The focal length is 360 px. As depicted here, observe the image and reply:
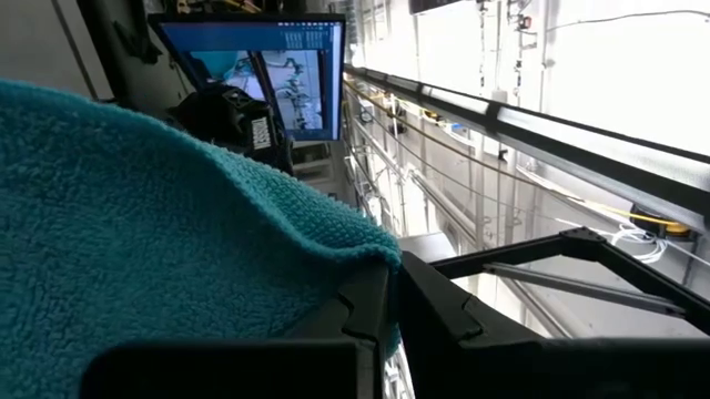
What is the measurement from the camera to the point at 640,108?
1787mm

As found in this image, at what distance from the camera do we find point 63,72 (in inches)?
83.38

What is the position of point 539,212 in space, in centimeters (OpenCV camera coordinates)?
(143.5, 7.2, 282.7)

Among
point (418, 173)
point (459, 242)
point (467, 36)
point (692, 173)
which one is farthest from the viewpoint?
point (418, 173)

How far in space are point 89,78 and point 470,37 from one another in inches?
112.10

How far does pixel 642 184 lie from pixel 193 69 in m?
1.46

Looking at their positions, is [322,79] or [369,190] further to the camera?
[369,190]

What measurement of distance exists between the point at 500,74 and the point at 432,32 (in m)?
1.15

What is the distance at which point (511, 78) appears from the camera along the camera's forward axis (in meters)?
2.67

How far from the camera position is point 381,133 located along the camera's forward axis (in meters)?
5.34

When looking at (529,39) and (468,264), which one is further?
(529,39)

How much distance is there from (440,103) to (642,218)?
1.40 meters

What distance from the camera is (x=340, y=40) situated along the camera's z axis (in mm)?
842

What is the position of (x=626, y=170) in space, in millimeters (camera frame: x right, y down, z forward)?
(955, -118, 1266)

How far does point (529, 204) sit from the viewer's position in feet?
9.66

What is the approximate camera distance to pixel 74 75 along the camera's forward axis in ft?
7.18

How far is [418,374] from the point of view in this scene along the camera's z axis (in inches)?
3.04
